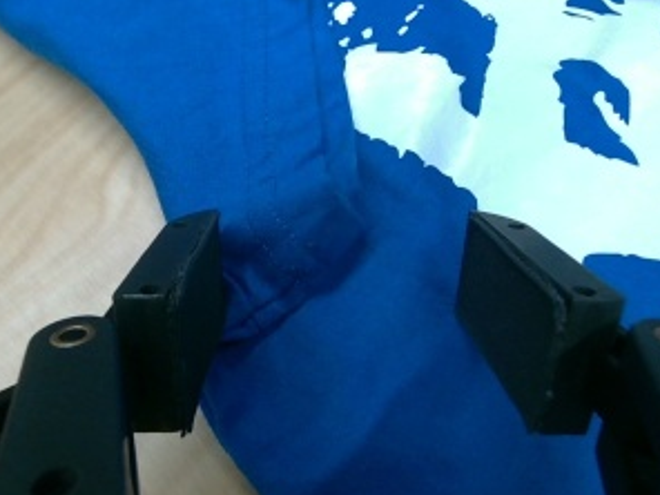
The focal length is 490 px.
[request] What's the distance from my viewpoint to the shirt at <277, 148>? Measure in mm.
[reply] 106 mm from the camera.
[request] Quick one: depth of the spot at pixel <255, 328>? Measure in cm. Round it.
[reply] 10 cm.
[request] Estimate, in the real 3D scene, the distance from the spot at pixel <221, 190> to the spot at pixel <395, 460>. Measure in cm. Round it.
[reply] I get 6 cm.
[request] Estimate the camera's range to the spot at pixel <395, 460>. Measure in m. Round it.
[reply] The depth is 0.09 m.
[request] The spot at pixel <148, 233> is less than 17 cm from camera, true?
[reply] Yes.
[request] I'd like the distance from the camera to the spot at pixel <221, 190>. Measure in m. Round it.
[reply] It's about 0.10 m away.
